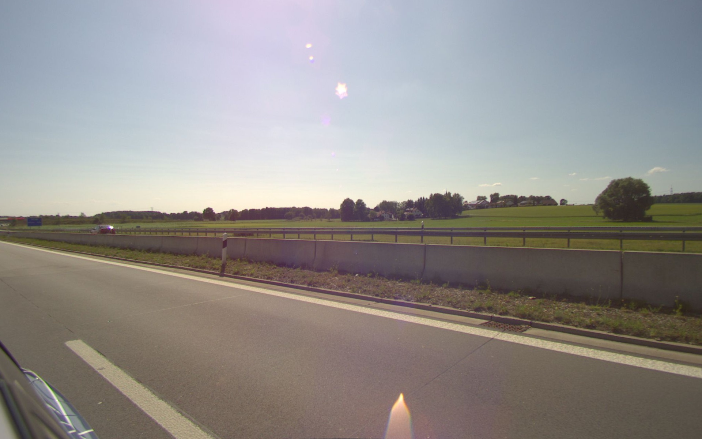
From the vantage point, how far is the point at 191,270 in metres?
12.1

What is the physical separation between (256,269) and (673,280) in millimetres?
9393

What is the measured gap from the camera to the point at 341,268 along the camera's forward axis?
9390 mm

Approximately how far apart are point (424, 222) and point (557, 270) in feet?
52.9

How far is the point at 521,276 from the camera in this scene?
6683mm

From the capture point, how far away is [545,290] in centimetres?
630

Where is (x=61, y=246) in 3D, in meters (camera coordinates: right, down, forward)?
(-21.76, 2.09, 27.96)

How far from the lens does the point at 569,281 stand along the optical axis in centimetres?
617

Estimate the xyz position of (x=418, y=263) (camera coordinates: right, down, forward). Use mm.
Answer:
(1633, 983, 8157)

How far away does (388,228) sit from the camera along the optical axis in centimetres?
2432

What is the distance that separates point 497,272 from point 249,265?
7.53 meters

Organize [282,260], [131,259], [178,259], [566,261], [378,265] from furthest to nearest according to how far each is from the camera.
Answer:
[131,259] > [178,259] > [282,260] > [378,265] > [566,261]

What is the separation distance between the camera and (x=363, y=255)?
919 centimetres

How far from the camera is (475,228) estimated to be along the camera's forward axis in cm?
2012

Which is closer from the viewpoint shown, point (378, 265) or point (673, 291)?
point (673, 291)

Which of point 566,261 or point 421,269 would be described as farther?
point 421,269

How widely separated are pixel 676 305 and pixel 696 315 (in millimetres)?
363

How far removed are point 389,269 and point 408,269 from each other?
503 millimetres

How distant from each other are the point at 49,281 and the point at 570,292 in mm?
12593

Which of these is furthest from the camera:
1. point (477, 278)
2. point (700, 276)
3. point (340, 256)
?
point (340, 256)

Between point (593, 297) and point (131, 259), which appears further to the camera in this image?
point (131, 259)

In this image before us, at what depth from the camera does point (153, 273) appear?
1153cm

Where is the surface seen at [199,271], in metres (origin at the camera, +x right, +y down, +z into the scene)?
(-4.74, 1.69, 11.85)
